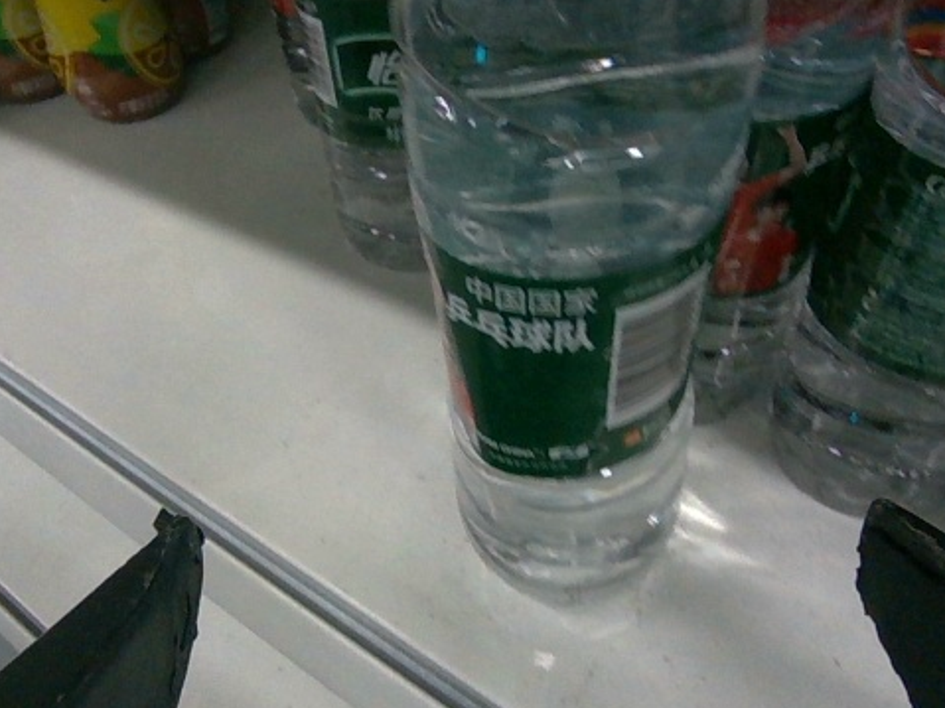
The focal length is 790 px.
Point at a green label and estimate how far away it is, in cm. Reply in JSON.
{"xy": [561, 363], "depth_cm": 13.8}
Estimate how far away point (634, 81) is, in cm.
10.9
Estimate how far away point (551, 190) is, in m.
0.117
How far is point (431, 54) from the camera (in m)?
0.116
